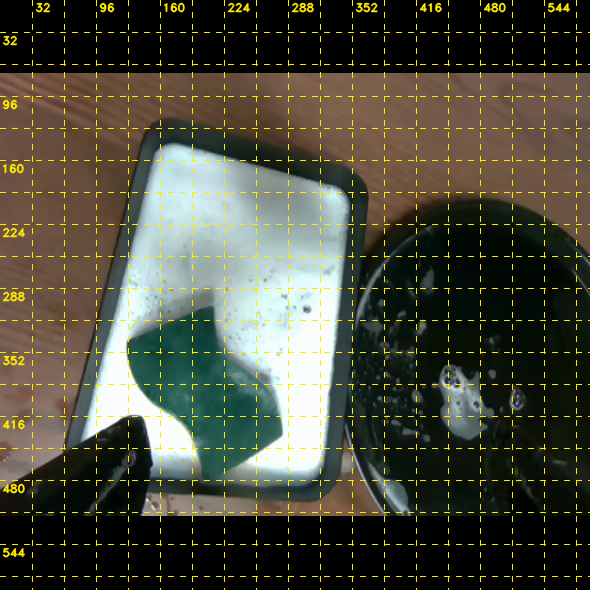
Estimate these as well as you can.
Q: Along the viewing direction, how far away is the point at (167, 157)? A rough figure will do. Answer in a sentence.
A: Its depth is about 35cm.
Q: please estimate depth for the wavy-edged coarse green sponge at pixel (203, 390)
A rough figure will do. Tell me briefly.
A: Looks like 31cm.
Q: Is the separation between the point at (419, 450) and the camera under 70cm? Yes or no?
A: yes
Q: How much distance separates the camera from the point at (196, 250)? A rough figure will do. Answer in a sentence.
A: I'd estimate 34cm.
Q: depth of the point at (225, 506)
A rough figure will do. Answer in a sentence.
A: It's roughly 32cm from the lens.
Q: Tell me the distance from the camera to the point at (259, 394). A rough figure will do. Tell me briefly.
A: Depth: 32cm.
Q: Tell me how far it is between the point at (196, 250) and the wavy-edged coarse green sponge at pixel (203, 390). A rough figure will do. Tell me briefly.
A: ~11cm
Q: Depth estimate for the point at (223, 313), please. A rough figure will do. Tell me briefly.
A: Roughly 34cm from the viewpoint.
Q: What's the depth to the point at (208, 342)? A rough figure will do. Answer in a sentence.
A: It's 32cm away.
